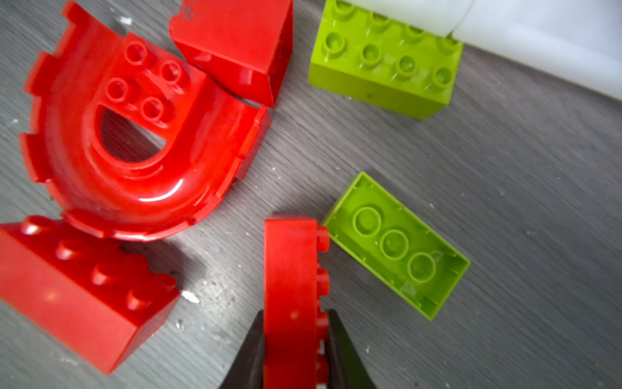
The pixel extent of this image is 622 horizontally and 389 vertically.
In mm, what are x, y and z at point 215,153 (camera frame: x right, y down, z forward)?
(-38, -18, 100)

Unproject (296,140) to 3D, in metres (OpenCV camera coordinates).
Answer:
(-0.001, -0.027, 0.112)

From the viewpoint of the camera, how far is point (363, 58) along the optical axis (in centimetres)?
9.0

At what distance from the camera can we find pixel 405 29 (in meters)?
0.091

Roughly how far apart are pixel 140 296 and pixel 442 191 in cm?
14.5

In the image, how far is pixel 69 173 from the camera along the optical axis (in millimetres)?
97

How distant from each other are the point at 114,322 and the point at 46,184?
0.217 ft

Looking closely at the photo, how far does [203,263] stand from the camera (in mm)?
110

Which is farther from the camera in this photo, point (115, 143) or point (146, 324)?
point (115, 143)

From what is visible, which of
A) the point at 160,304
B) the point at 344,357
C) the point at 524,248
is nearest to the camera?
the point at 344,357

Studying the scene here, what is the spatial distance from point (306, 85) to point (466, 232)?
0.110m

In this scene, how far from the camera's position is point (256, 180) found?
0.111 m

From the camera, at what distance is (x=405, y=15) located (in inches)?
3.39

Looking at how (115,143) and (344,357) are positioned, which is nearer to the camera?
(344,357)

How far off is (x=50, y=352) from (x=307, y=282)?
13.9 centimetres

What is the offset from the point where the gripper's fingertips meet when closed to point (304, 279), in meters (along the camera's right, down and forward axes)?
(0.003, -0.023, -0.018)

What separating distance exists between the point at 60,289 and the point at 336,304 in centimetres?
11.2

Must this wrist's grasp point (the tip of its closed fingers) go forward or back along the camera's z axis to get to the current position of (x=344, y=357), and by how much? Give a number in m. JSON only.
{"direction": "back", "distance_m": 0.029}

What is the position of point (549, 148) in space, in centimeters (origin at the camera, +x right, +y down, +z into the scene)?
(13.4, -2.3, 11.6)

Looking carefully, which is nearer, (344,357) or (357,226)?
(344,357)

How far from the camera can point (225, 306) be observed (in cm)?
11.0

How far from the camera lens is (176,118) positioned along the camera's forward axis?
0.092 meters

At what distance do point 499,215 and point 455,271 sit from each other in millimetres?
44

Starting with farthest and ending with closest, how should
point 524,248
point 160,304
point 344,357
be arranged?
1. point 524,248
2. point 160,304
3. point 344,357

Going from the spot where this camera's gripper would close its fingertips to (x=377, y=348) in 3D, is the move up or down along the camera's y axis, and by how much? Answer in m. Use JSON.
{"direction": "down", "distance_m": 0.023}

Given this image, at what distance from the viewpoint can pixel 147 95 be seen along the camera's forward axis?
0.092 meters

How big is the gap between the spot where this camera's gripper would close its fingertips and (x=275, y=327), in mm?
22
